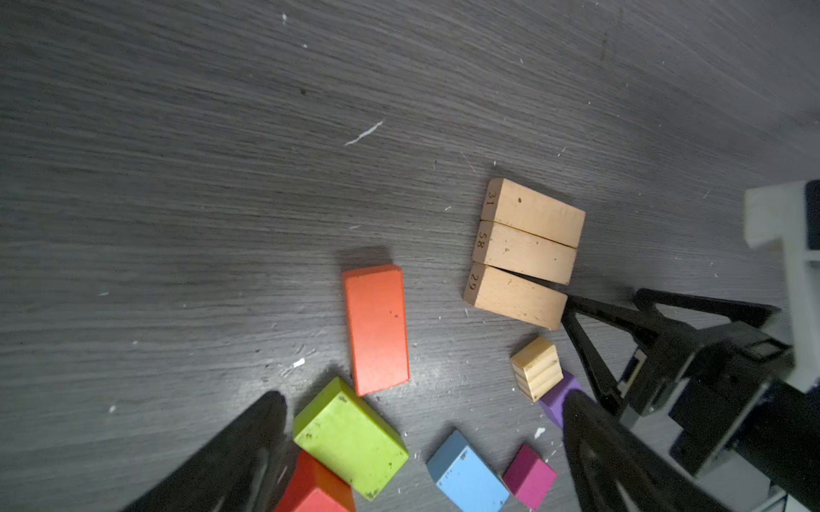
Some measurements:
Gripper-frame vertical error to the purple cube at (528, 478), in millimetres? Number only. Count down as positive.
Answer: 145
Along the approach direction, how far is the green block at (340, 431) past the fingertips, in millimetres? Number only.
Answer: 30
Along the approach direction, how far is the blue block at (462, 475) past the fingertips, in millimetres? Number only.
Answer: 39
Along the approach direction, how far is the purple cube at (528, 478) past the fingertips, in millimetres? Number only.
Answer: 51
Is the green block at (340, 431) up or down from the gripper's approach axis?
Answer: down
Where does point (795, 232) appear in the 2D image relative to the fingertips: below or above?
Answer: above
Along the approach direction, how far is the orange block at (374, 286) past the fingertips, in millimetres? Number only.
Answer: 59
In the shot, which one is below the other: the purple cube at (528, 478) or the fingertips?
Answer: the purple cube at (528, 478)
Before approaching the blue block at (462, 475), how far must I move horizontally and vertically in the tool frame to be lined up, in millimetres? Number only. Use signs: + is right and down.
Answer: 29, 114
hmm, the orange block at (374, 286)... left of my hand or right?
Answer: left
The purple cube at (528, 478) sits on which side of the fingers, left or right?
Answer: right
